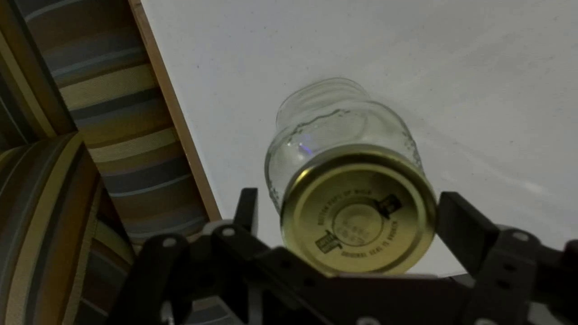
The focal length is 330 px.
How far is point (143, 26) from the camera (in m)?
0.287
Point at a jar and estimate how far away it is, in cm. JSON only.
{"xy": [352, 195], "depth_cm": 13.9}
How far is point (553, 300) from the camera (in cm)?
11.4
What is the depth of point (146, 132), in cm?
35.7
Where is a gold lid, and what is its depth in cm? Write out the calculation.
Position in the image: (358, 212)
Edges: (281, 211), (435, 207)
Size in the image = √((435 - 281)² + (211 - 207)²) = 154 px
Physical size ≈ 6.5 cm
Depth = focal length × physical size / size in the image = 330 × 6.5 / 154 = 13.9 cm
